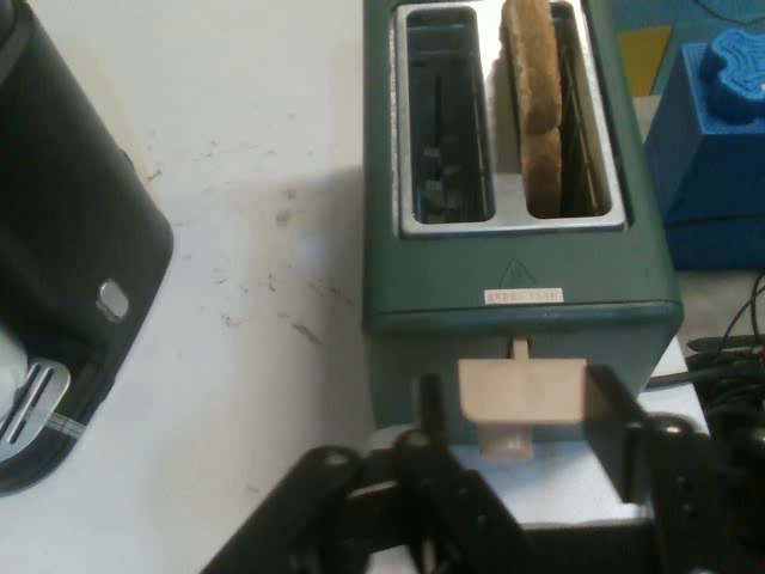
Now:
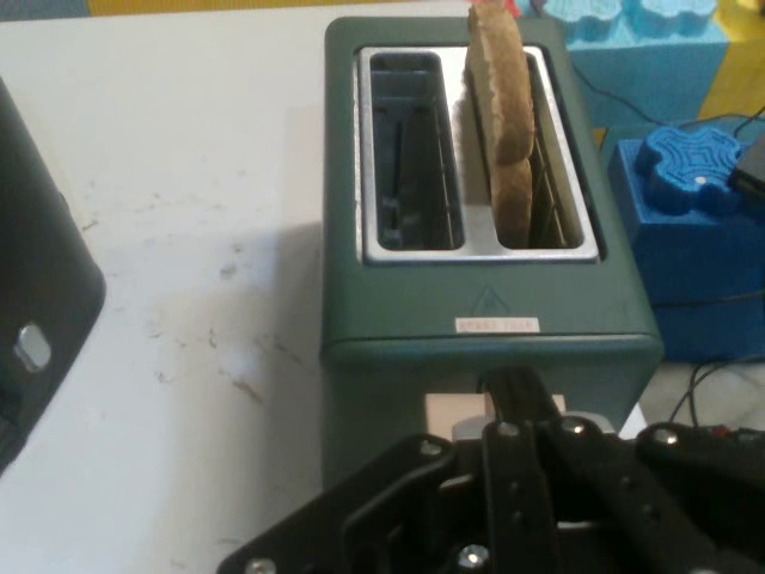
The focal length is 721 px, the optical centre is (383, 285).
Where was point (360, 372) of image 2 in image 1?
[398, 340]
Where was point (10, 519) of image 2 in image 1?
[105, 450]
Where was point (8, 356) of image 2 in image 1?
[92, 311]
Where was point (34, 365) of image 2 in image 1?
[114, 315]
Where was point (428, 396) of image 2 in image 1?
[460, 361]
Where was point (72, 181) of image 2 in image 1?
[134, 131]
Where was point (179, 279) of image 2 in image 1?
[238, 226]
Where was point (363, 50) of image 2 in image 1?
[400, 9]
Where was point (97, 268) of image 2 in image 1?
[164, 219]
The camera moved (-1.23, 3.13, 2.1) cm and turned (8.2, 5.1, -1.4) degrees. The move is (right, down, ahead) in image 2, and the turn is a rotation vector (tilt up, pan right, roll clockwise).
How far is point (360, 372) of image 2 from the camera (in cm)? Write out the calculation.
In image 1: (398, 340)
Lens distortion: small
Without the rotation = (398, 340) rotated by (-8.2, -5.1, 1.4) degrees = (331, 446)
Disparity in y = 446 - 372 = 74 px
Pixels from centre = 446 - 285 = 161 px
Depth = (focal length * move down - pixels from centre * move ahead) / disparity = (721 * 3.13 - 161 * 2.1) / 74 = (2256.73 - 338.1) / 74 = 1918.63 / 74 = 25.9 cm
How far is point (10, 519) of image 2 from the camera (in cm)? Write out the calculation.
In image 1: (105, 450)
Lens distortion: small
Without the rotation = (105, 450) rotated by (-8.2, -5.1, 1.4) degrees = (8, 564)
Disparity in y = 564 - 519 = 45 px
Pixels from centre = 564 - 285 = 279 px
Depth = (focal length * move down - pixels from centre * move ahead) / disparity = (721 * 3.13 - 279 * 2.1) / 45 = (2256.73 - 585.9) / 45 = 1670.83 / 45 = 37.1 cm
